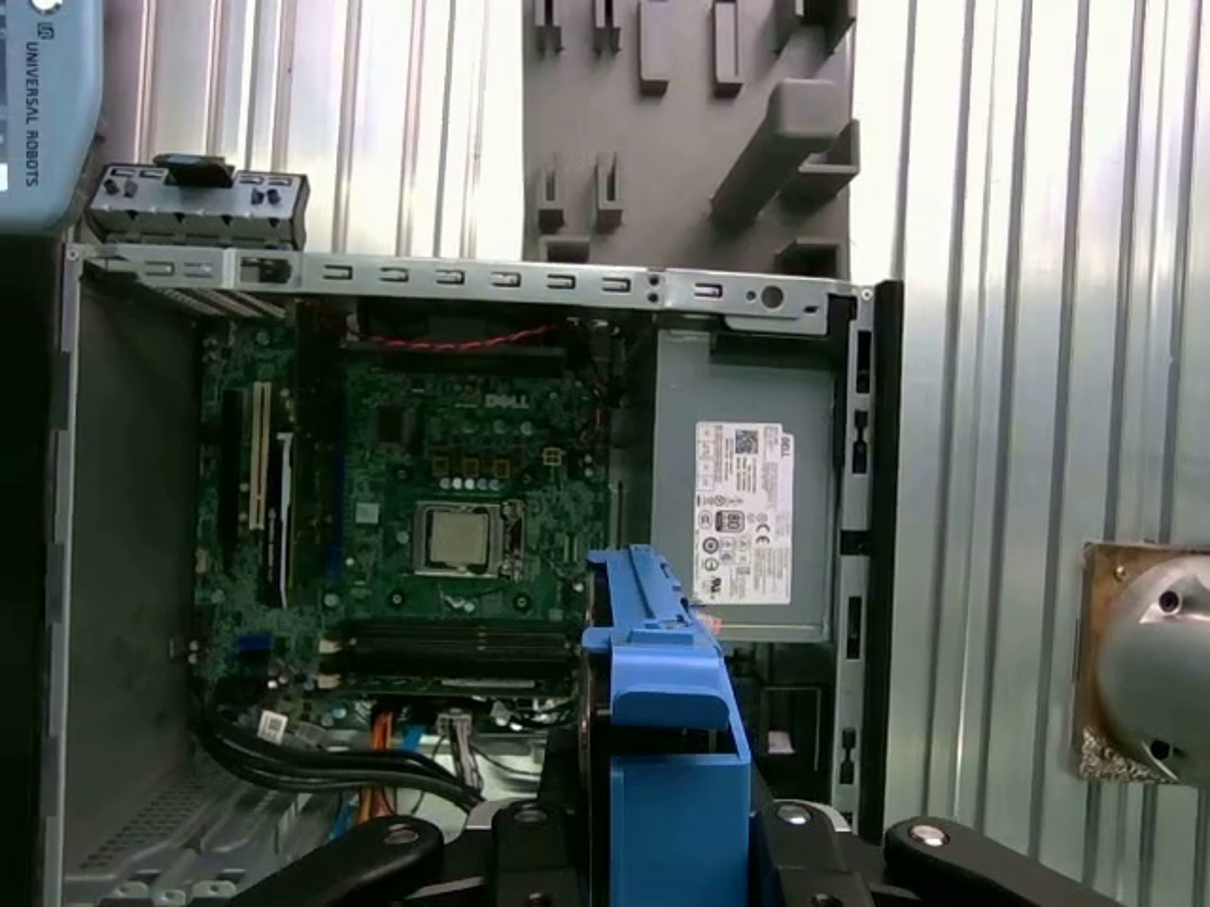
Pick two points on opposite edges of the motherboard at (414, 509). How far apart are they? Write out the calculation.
True size ≈ 24.3 cm
Endpoints: (199, 502), (609, 517)
Apparent size = √((609 - 199)² + (517 - 502)²) = 410 px
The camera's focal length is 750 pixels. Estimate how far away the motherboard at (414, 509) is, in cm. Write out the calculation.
Distance = focal length · true size / apparent size = 750 · 24.3 / 410 = 44.5 cm
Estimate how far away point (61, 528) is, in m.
0.289
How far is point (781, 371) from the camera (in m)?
0.320
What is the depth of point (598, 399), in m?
0.455
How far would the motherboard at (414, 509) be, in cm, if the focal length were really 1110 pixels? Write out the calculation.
Distance = focal length · true size / apparent size = 1110 · 24.3 / 410 = 65.8 cm
